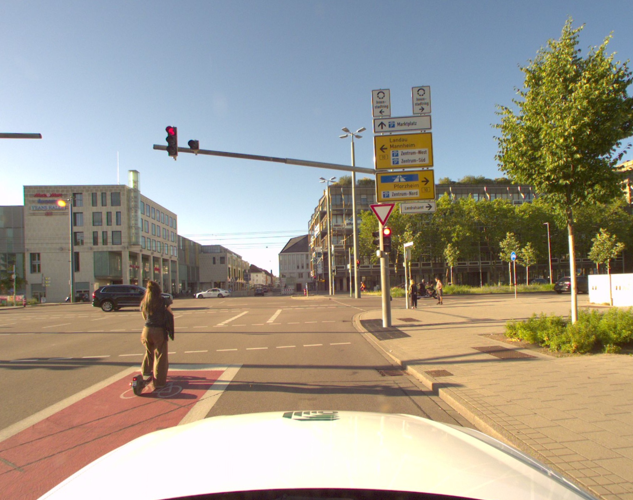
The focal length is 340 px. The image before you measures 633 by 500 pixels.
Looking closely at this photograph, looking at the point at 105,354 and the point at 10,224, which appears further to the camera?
the point at 10,224

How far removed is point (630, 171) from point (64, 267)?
73.4 meters

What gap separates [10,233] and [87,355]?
7193 centimetres

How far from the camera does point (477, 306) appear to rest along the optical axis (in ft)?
59.0

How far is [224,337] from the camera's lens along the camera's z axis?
9.57m

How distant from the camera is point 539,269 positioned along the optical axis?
7074 cm

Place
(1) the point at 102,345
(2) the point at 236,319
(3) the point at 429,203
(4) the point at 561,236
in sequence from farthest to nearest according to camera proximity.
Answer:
(4) the point at 561,236 > (2) the point at 236,319 > (3) the point at 429,203 > (1) the point at 102,345

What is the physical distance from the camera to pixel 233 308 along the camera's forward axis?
21.6 meters

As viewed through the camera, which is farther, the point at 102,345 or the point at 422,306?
the point at 422,306

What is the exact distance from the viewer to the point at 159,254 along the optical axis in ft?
248

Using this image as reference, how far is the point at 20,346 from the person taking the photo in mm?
8432

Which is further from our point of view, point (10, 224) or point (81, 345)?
point (10, 224)

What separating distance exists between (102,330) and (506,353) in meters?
12.3

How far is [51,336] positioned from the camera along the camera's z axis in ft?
33.6

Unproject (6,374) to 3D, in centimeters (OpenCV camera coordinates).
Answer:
(-541, 215, 556)

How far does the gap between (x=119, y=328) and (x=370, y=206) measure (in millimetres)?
9976

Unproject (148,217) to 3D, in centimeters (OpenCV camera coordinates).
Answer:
(-3556, -671, 7161)

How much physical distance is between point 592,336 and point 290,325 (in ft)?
27.9

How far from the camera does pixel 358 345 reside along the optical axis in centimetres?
801

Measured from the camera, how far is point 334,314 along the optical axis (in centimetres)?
1575

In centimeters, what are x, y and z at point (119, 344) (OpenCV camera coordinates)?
(-515, 245, 849)

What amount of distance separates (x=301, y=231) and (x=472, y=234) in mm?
36373

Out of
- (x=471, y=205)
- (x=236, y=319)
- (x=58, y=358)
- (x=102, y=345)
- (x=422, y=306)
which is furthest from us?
(x=471, y=205)
